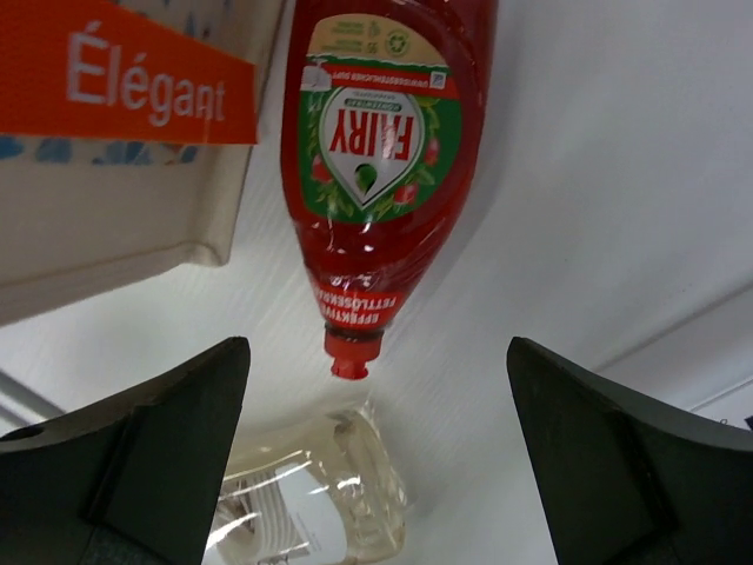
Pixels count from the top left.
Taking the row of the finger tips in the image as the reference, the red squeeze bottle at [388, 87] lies above it.
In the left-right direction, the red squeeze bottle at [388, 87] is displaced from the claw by 0.005 m to the right.
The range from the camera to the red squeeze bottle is 0.188 m.
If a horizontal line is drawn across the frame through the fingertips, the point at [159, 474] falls below it.
